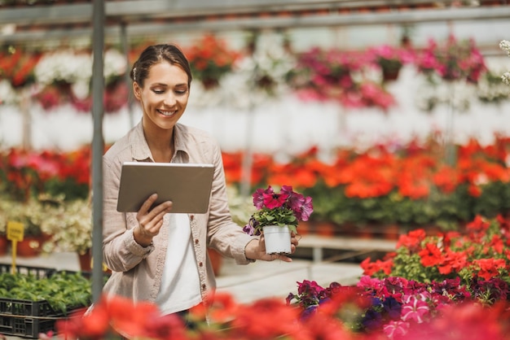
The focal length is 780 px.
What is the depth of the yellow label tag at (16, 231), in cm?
383.4
